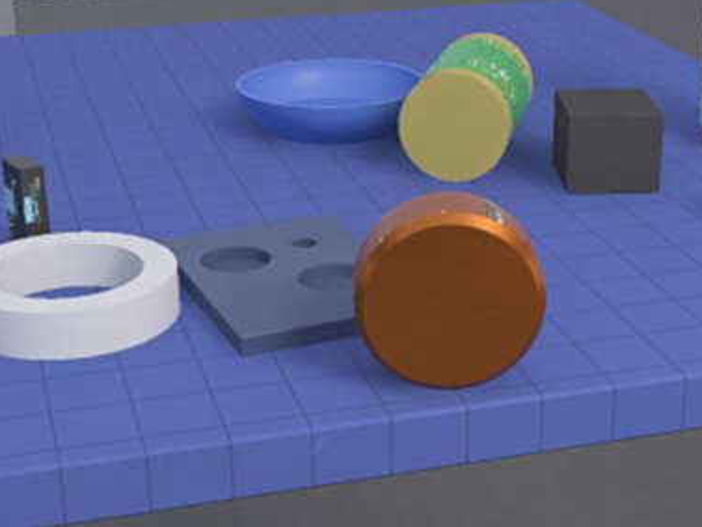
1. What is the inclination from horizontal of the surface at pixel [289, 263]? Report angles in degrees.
0
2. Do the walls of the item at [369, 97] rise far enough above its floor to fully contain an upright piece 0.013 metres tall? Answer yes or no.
Yes.
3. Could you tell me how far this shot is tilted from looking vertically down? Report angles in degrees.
69
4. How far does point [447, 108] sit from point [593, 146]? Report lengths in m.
0.094
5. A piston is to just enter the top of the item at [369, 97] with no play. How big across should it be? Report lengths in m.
0.127
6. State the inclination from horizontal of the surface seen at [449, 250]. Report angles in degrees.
90
